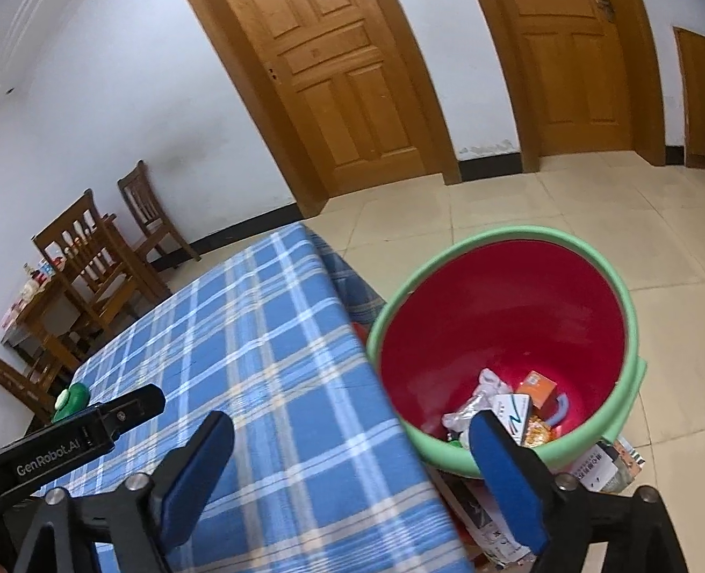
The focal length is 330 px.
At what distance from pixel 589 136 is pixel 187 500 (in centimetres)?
224.3

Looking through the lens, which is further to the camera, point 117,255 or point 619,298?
point 117,255

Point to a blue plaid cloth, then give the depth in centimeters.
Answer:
(263, 381), 26.5 centimeters

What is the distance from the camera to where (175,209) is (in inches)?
86.11

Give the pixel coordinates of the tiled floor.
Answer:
(671, 252)

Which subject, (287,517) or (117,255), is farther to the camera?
(117,255)

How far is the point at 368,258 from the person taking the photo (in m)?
1.44

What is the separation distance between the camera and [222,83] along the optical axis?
153.4cm

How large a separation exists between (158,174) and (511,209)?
224.7cm

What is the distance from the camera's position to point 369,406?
20.8 cm

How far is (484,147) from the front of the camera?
1.53 metres

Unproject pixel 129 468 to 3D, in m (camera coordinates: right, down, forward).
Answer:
(-0.229, 0.178, 0.240)

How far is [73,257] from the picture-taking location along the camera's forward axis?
1132 millimetres

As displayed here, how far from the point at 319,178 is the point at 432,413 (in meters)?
1.94

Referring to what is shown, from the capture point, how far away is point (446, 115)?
57.94 inches

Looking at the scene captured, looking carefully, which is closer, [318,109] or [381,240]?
[381,240]

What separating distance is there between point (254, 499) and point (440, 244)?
125.8 centimetres

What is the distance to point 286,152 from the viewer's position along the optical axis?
5.929 feet

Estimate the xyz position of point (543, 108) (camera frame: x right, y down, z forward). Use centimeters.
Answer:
(106.8, -104.6, 144.6)
